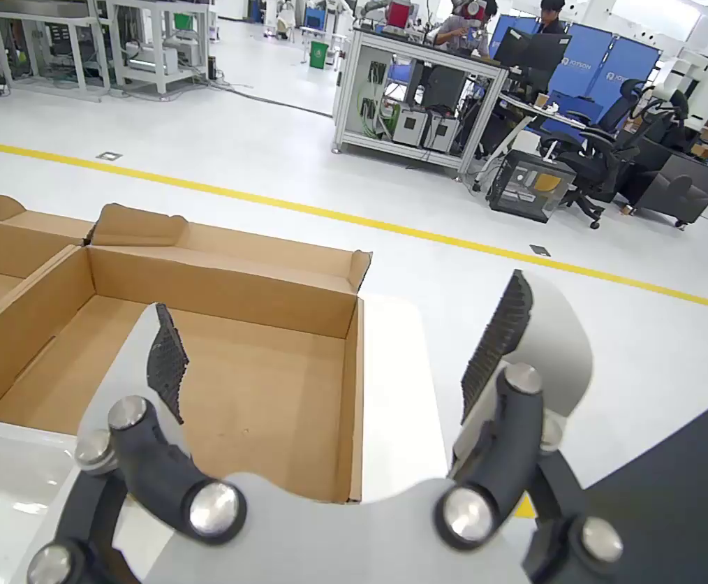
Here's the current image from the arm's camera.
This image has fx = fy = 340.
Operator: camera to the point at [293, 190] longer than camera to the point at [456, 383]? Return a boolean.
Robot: true
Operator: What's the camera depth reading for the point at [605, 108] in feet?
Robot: around 14.9 ft
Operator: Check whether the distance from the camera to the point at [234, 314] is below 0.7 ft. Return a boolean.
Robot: false
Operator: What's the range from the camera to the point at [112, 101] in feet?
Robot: around 9.2 ft
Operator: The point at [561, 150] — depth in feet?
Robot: around 9.2 ft
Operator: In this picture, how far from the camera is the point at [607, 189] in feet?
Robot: around 9.4 ft
